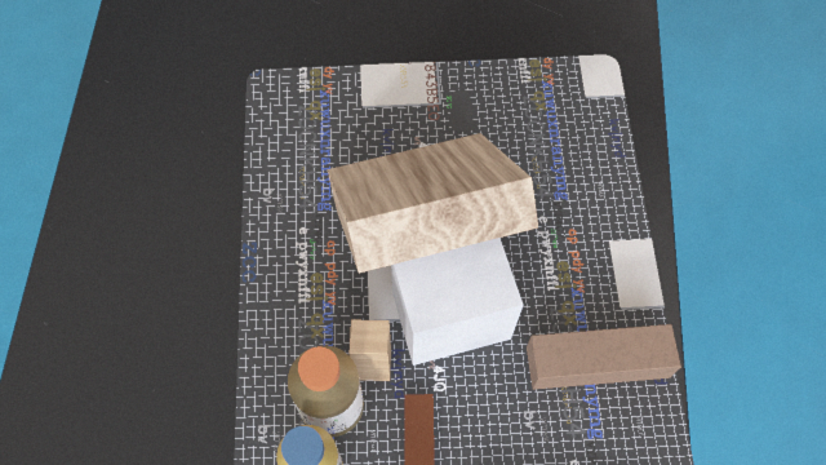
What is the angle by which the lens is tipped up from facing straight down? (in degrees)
25
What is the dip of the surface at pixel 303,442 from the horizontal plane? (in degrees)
0
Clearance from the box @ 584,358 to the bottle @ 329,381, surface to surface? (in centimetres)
14.7
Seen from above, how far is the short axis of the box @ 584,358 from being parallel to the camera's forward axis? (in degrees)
5
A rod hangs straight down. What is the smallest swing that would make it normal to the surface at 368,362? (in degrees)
90
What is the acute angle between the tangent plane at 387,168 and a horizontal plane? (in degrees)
44
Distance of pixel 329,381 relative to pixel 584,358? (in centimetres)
22.5
